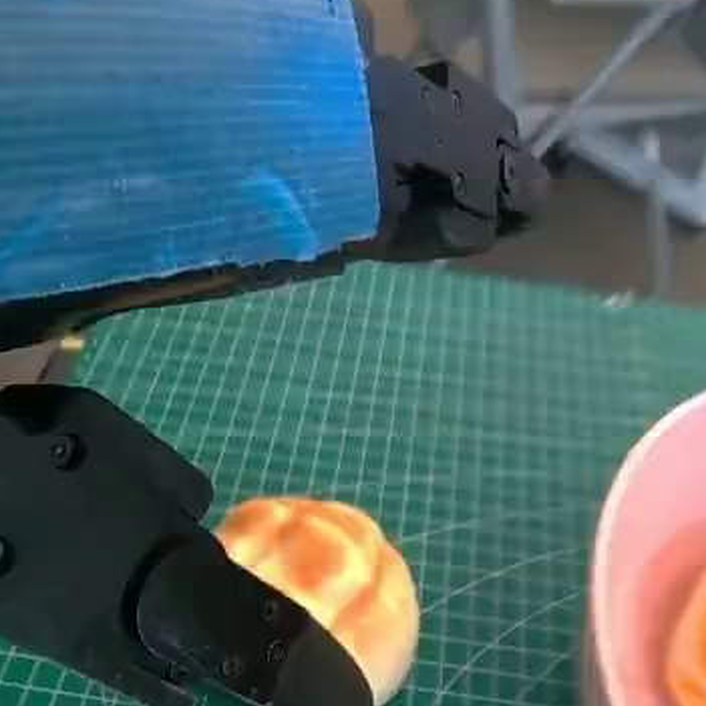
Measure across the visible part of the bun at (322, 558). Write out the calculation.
Physical size ≈ 7.2 cm
Opposite edges: (263, 497), (413, 654)
Size in pixels = √((413 - 263)² + (654 - 497)²) = 217 px
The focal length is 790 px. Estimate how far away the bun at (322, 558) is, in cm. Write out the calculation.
Depth = focal length · physical size / size in pixels = 790 · 7.2 / 217 = 26.2 cm
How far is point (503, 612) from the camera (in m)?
0.298
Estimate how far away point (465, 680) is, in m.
0.280
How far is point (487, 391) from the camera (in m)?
0.375
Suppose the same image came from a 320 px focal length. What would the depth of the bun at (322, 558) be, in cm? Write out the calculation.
Depth = focal length · physical size / size in pixels = 320 · 7.2 / 217 = 10.6 cm
